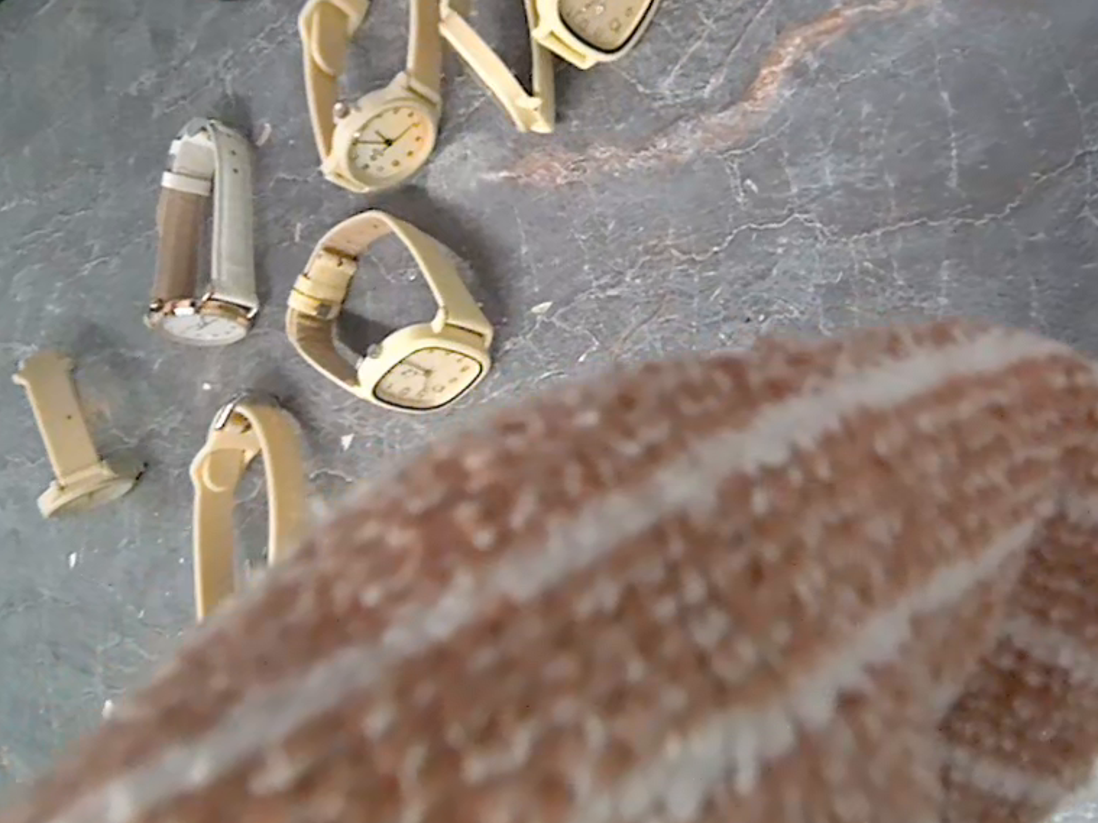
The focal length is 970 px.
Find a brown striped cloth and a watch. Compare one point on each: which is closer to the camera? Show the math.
Brown striped cloth: pixel (786, 647), depth ~ 5.8 cm
Watch: pixel (430, 363), depth ~ 28.5 cm
Depths: 5.8 < 28.5
Closer to the camera: brown striped cloth
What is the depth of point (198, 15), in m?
0.38
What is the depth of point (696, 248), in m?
0.27
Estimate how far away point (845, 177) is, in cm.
24.6
